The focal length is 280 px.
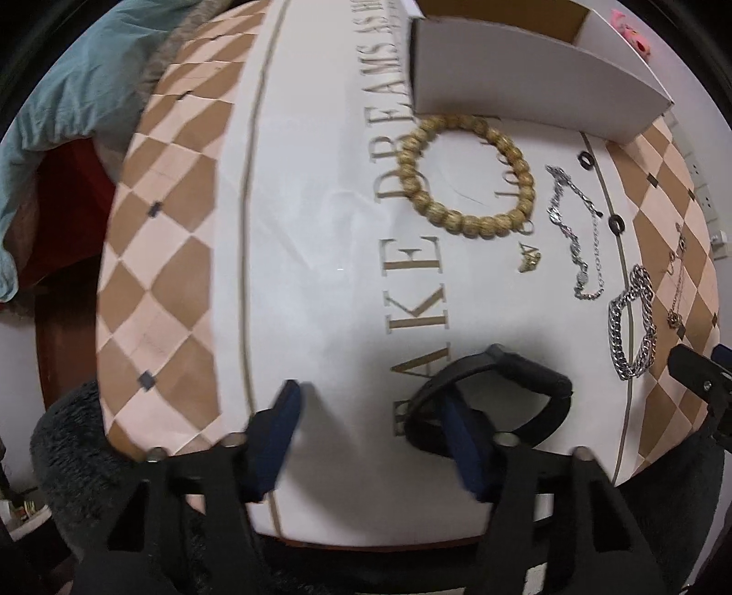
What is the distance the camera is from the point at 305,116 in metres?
0.140

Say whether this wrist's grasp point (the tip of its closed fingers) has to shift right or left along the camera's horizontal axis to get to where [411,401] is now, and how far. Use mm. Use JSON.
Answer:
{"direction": "right", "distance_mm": 20}

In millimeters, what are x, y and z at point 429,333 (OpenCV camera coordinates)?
(28, 10, 127)

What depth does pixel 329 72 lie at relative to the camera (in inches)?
5.57

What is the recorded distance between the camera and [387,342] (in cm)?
12.8

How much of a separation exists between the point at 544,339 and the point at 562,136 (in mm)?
135

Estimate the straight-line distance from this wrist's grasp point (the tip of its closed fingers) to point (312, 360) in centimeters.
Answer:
2.9

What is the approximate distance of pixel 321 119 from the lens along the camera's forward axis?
13.9 cm

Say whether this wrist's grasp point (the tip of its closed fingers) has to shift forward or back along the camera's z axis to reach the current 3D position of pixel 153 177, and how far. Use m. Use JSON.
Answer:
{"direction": "forward", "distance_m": 0.019}

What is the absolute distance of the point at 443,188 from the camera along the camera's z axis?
13.0 centimetres

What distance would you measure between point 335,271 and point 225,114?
0.152m

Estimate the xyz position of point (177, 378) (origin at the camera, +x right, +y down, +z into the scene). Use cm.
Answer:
(-11.5, 4.0, 13.7)

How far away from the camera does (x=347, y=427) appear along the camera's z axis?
5.03 inches

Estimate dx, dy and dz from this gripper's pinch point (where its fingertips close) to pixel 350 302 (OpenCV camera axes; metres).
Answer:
(-0.008, -0.039, 0.000)

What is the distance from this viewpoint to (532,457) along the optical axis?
0.063 metres

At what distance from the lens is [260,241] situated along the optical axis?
0.449 ft

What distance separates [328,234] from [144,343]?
5.53 inches

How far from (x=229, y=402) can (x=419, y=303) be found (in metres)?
0.112

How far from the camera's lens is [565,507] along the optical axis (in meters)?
0.049

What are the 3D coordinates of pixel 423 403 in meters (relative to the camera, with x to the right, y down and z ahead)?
(0.024, 0.039, 0.113)

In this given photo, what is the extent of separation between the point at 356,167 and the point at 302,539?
0.219 metres

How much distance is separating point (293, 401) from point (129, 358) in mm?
137
